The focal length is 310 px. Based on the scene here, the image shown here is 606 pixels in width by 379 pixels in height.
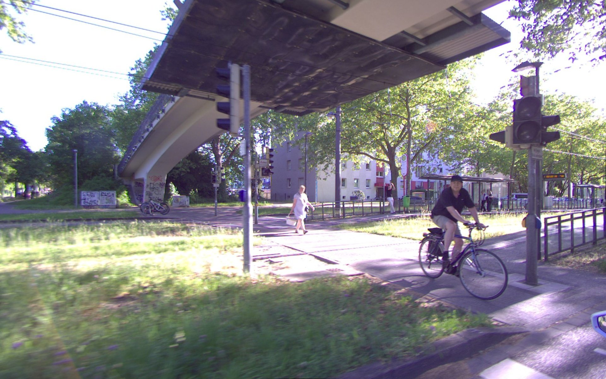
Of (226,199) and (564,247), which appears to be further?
(226,199)

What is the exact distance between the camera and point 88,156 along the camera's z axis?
106ft

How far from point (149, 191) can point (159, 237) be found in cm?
2231

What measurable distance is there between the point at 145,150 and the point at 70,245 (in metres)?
20.7

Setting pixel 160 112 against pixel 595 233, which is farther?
pixel 160 112

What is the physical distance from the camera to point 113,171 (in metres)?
35.2

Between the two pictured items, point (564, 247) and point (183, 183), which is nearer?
point (564, 247)

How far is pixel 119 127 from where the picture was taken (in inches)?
1288

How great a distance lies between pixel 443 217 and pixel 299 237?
5.12m

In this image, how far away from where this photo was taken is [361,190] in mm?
43333

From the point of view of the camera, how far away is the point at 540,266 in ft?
20.6

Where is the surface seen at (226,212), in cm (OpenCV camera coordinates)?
(-576, 145, 2273)

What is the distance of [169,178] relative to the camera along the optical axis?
3830cm

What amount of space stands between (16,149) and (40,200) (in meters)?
7.21

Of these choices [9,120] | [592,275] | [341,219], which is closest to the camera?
[592,275]

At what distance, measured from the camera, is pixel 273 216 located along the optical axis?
18947 mm

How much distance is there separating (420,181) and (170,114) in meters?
50.2

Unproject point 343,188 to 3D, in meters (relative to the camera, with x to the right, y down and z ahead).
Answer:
(5.68, -0.44, 46.02)

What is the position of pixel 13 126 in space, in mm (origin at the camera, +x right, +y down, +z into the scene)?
(-30270, -6539, 32176)

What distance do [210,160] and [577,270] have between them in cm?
4216

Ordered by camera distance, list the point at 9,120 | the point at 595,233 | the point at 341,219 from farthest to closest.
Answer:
the point at 9,120 → the point at 341,219 → the point at 595,233

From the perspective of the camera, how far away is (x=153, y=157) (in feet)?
78.7

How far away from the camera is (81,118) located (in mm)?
32790
